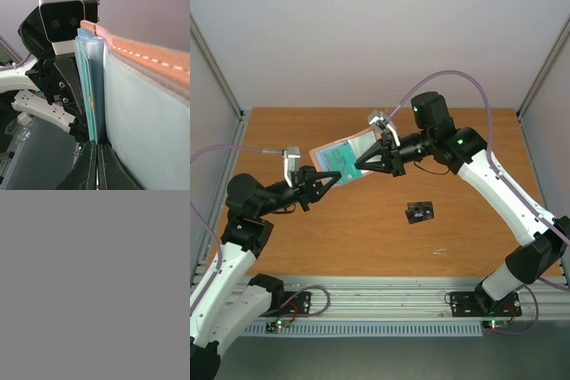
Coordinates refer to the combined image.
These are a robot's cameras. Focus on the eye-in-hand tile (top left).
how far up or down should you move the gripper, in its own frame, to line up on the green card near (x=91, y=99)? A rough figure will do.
1 in up

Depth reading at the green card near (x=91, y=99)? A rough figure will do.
around 4 in

